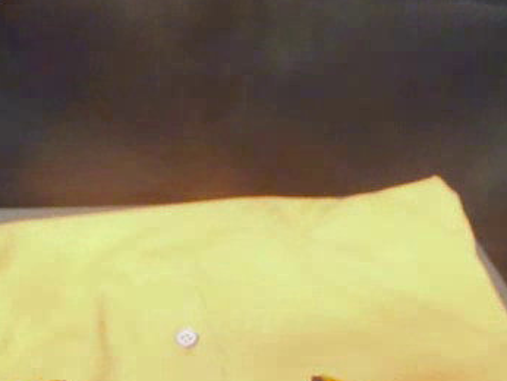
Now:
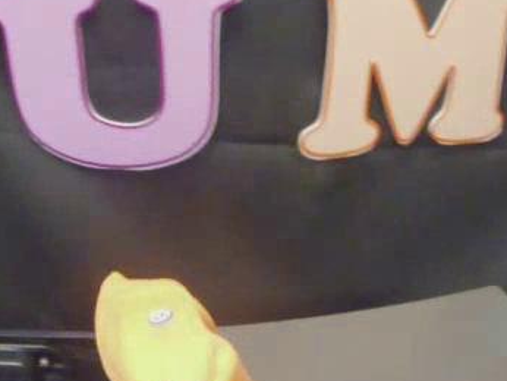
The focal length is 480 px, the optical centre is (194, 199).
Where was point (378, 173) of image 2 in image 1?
[276, 15]
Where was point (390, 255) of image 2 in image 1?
[305, 138]
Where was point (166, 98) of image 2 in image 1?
out of view
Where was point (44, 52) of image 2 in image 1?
out of view
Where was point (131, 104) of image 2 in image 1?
out of view
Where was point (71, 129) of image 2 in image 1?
out of view
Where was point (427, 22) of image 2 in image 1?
out of view
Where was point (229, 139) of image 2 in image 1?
out of view
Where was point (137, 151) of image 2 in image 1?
out of view
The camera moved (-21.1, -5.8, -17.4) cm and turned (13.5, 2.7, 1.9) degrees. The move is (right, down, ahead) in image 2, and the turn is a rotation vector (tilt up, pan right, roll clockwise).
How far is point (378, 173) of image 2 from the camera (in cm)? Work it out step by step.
Match in image 1: (276, 15)
Lens distortion: too large to triangulate
Estimated depth ~ 64.0 cm
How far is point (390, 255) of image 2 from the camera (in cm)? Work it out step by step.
Match in image 1: (305, 138)
Lens distortion: too large to triangulate
Estimated depth ~ 71.2 cm
